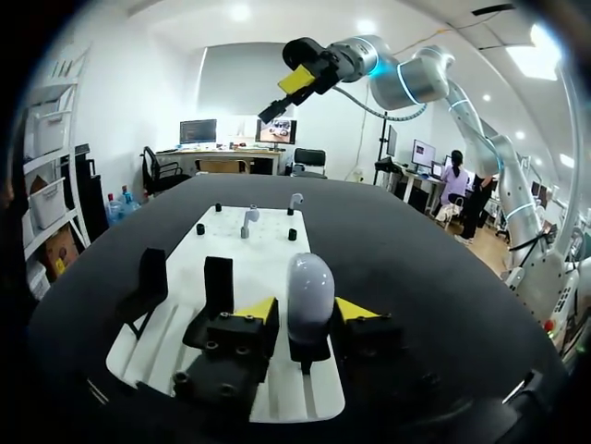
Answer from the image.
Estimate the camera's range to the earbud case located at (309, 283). 0.086 m
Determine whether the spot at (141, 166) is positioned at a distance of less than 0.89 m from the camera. no
